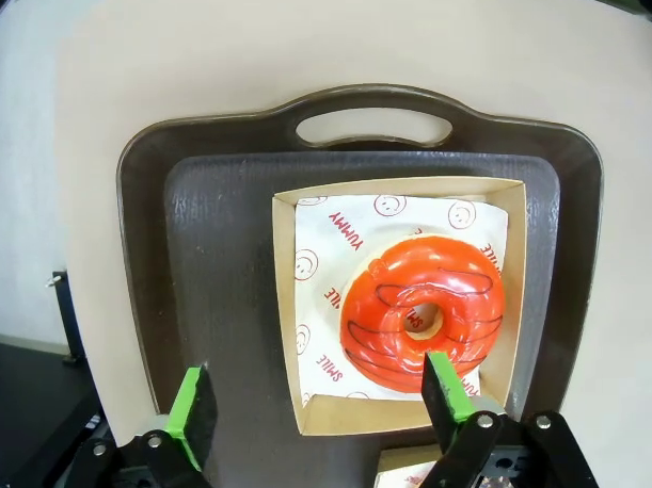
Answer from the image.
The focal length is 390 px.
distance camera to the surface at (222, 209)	0.222 m
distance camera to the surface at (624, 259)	0.240 m
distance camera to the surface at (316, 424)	0.218 m
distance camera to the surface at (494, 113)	0.217 m
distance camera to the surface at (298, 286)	0.215 m
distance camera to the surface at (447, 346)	0.200 m
